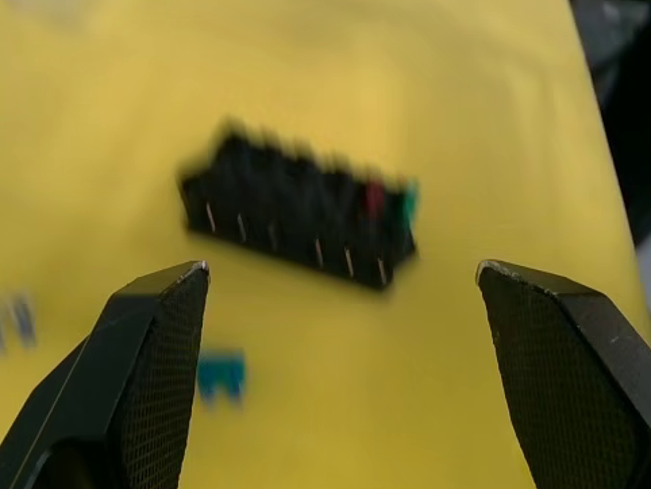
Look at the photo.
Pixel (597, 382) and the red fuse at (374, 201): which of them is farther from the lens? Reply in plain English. The red fuse at (374, 201), it's more distant.
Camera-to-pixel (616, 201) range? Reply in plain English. Estimated at 13.4 inches.
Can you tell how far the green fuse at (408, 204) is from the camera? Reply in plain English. About 9.3 inches.
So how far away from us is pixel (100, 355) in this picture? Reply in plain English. 2.5 inches from the camera.
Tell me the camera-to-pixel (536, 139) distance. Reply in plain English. I'd say 13.9 inches.
